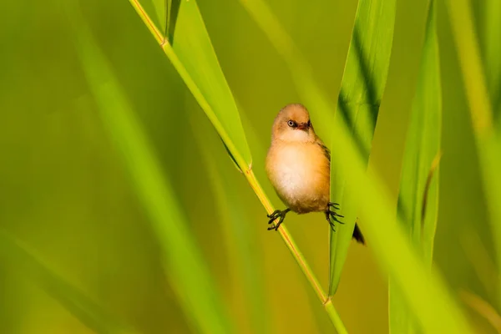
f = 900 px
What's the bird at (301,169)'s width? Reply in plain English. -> It's about 1.7 in across.
